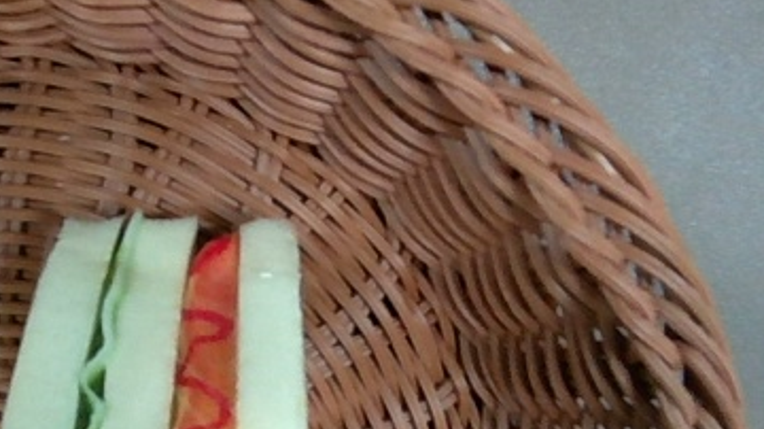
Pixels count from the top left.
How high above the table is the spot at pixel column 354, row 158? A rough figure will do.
It's 2 centimeters up.
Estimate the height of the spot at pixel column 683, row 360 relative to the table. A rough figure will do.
Its height is 5 centimeters.
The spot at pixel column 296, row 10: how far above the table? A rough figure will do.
It's 4 centimeters up.
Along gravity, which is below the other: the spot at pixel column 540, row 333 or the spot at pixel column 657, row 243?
It's the spot at pixel column 540, row 333.
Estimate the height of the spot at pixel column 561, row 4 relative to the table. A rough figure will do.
Its height is 0 centimeters.
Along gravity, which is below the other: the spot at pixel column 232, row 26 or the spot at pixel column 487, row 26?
It's the spot at pixel column 232, row 26.
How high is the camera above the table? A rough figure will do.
The camera is at 19 centimeters.
